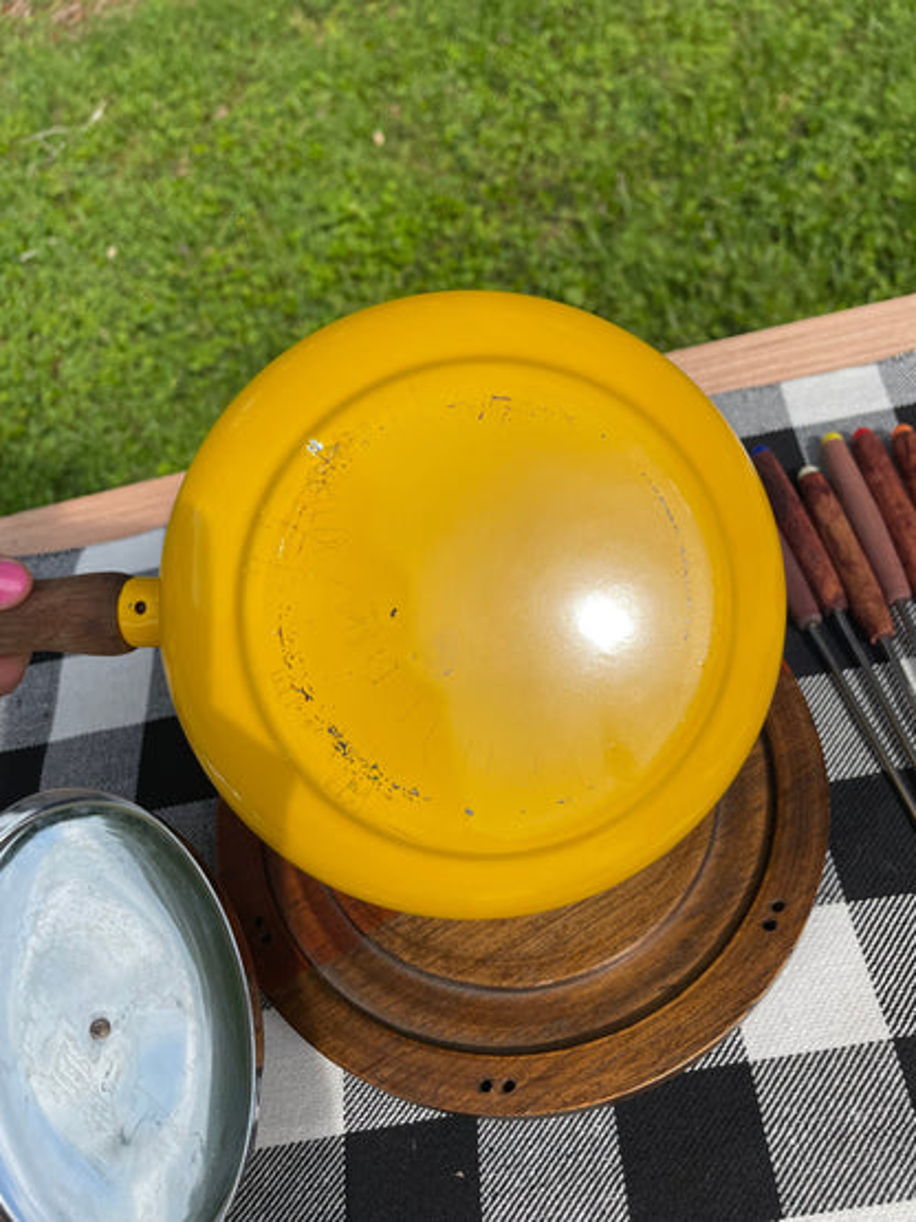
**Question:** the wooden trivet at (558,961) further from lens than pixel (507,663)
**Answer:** Yes

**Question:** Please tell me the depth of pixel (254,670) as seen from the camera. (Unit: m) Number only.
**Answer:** 0.589

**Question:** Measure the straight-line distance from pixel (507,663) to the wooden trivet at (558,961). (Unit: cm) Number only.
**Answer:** 16.5

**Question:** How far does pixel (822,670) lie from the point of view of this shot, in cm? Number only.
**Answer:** 75.6

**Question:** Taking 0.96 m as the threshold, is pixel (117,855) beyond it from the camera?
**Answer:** No

